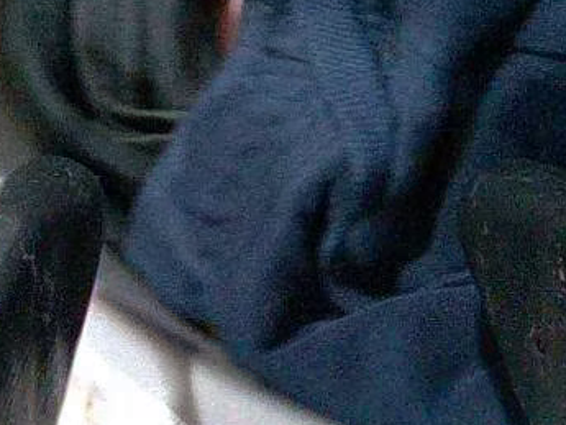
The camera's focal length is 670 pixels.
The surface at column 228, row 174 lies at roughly 14.0 centimetres from the camera.
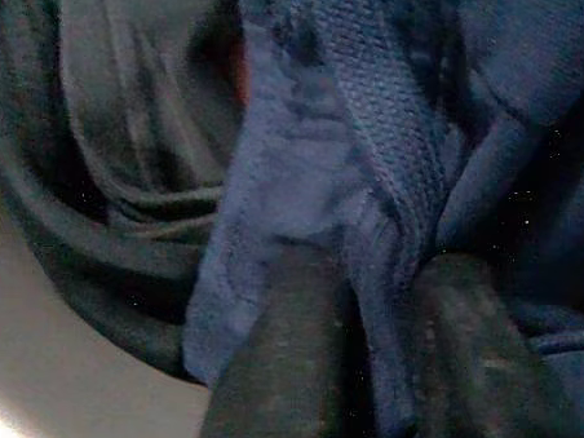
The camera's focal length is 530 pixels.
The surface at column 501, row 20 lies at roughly 7.1 centimetres from the camera.
